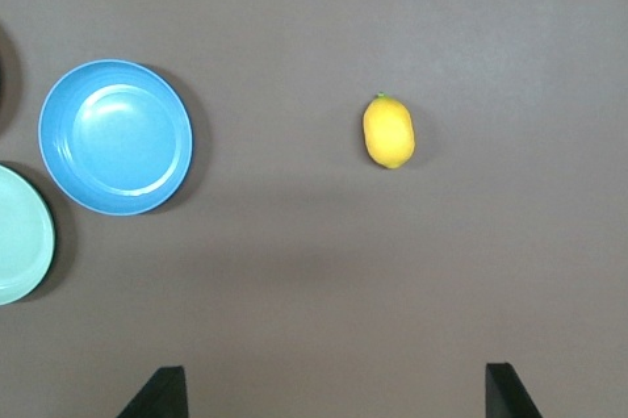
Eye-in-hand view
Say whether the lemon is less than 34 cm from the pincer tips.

No.

